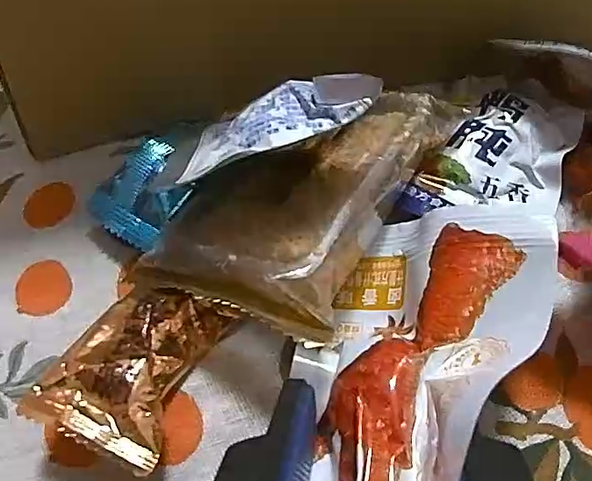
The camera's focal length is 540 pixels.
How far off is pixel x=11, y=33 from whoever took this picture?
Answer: 14.7 cm.
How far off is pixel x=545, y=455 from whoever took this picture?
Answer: 11.9 cm.
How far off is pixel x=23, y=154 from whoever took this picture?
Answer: 19.5 cm.
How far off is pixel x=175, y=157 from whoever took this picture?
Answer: 15.7 cm.
